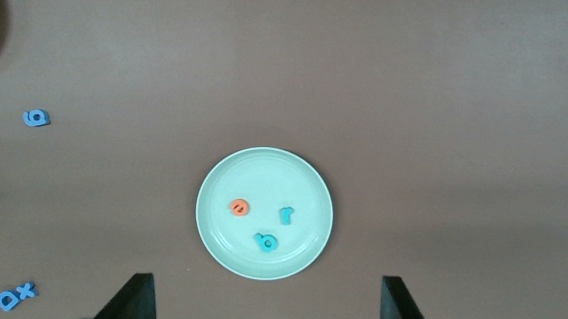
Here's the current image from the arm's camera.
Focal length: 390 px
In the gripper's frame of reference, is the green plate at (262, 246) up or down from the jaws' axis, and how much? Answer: down: 14.0cm
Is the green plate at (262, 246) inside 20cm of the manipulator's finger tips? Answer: no
